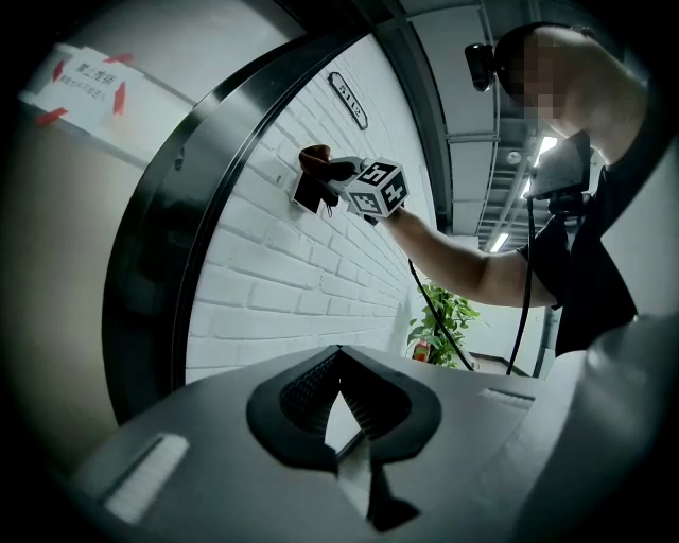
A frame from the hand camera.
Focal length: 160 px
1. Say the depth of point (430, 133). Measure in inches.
About 64 inches
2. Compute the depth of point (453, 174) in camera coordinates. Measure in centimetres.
About 184 centimetres
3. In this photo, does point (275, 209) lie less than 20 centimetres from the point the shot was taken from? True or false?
False
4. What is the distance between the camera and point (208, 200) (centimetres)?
About 18 centimetres
